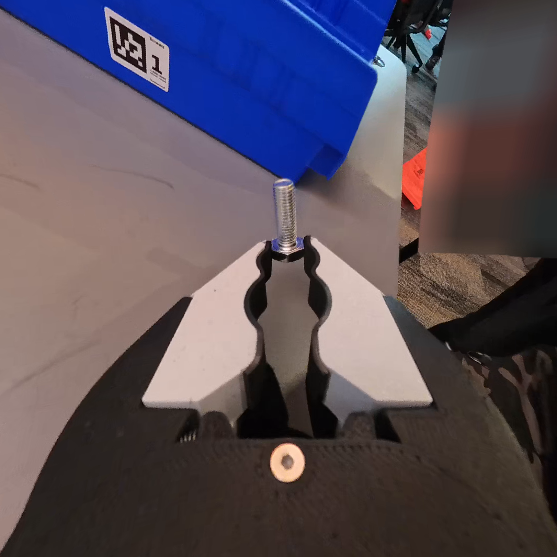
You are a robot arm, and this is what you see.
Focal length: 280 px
Distance (the surface at 503,320, the surface at 548,406) ... 0.09 meters.
straight-line distance the surface at 346,90 to the surface at 408,498 ... 0.18 meters.
the surface at 408,498-the surface at 548,406 closer to camera ... The surface at 408,498.
depth to the surface at 532,279 ... 0.30 meters.
the surface at 532,279–the surface at 256,311 distance ... 0.35 meters.
larger camera distance the surface at 503,320 or the surface at 346,90 ... The surface at 503,320.
